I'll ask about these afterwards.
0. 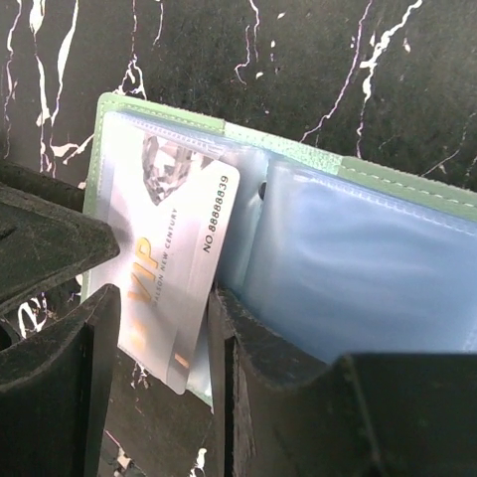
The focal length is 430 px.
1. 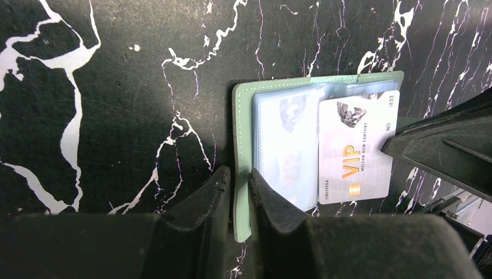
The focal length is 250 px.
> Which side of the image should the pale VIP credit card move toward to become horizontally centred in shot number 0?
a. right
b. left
a
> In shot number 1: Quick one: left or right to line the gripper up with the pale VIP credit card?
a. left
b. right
b
